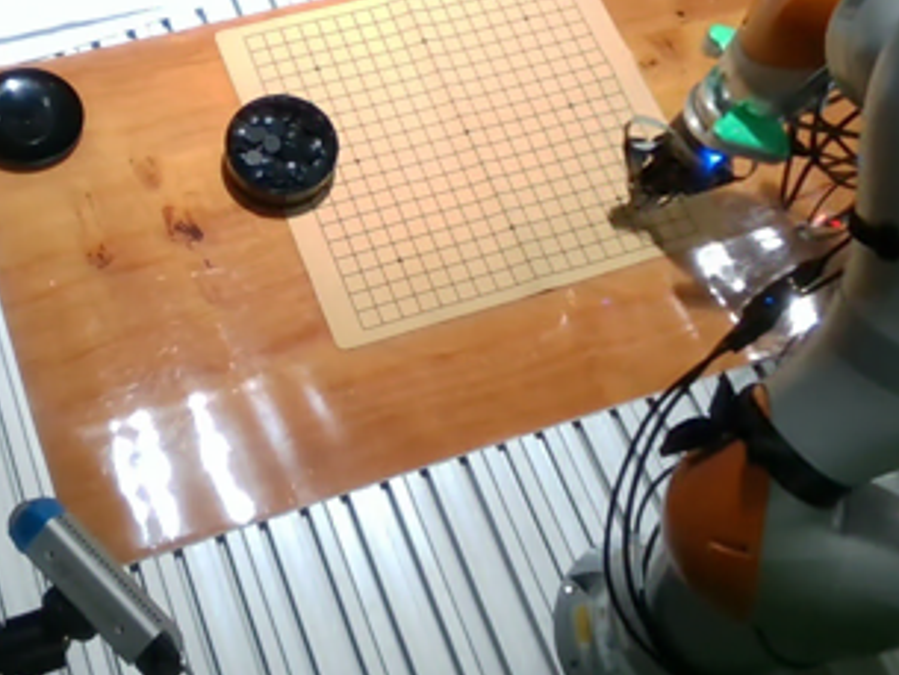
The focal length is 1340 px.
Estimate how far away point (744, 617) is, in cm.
98.3
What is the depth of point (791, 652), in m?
0.988
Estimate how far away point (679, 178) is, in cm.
148.8
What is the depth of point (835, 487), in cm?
93.6
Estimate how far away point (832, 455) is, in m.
0.927
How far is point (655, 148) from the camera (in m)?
1.446
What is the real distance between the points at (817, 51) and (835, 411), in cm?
40.8
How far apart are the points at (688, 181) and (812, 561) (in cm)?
60.4
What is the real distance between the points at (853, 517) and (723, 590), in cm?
10.7
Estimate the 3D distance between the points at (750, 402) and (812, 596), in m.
0.144
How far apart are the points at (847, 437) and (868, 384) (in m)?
0.041
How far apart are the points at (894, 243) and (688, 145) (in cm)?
54.0
